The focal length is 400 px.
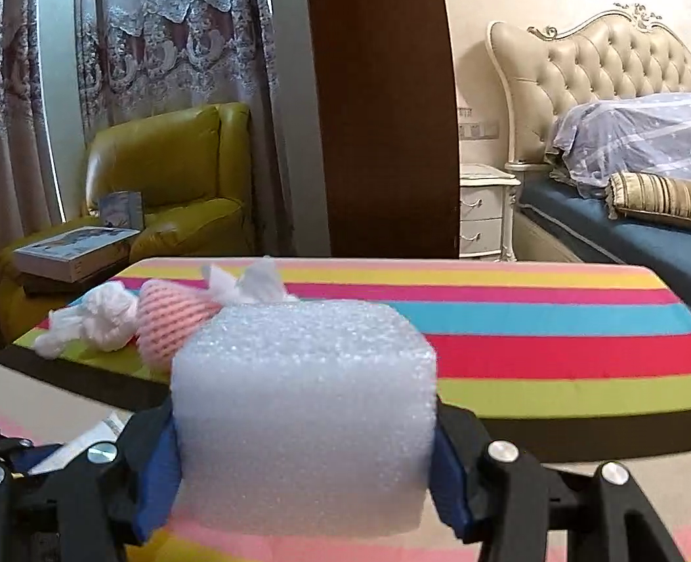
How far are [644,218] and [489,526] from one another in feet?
4.373

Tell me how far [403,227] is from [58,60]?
72.98 inches

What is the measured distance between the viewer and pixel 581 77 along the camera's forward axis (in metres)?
1.556

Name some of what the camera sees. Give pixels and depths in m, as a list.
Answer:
- brown pillar [371, 71]: 0.686 m
- white foam block [305, 413]: 0.095 m
- flat box [75, 251]: 1.042 m
- yellow armchair [173, 169]: 1.492 m

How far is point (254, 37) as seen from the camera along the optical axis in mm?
1531

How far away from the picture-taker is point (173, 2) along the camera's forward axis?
1.480 meters

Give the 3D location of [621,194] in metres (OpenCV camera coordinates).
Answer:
(0.892, -0.268, 1.054)

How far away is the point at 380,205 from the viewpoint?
0.787 metres

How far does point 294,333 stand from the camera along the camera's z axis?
0.367 feet

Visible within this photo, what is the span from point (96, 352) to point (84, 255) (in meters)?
0.868

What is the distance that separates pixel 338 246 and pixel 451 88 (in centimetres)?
39.1

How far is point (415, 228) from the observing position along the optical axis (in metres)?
0.802

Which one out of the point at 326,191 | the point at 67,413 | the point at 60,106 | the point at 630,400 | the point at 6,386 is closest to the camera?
the point at 630,400

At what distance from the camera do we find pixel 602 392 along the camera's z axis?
253 mm

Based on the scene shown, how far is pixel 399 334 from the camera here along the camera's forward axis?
112mm

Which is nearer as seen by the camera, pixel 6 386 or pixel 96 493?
pixel 96 493

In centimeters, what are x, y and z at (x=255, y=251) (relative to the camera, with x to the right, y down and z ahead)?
(-42.3, -13.8, 187.2)

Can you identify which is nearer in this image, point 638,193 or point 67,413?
point 67,413
